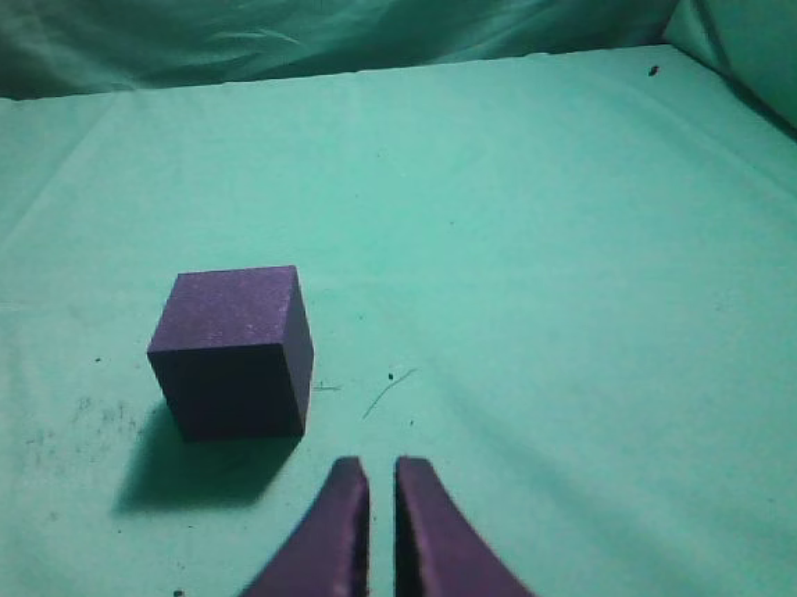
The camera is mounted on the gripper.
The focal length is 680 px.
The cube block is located 17 cm from the end effector's fingertips.
